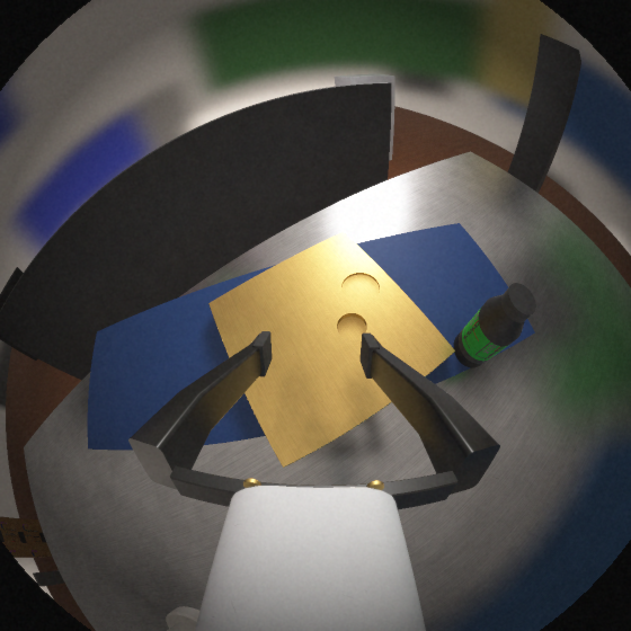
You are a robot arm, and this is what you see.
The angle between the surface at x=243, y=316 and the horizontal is 0°.
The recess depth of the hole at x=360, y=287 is 0.003 meters.
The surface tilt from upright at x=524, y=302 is 90°.
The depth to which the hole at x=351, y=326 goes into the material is 0.007 meters.
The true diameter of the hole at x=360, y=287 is 0.044 meters.
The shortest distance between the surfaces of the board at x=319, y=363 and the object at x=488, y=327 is 0.009 meters.
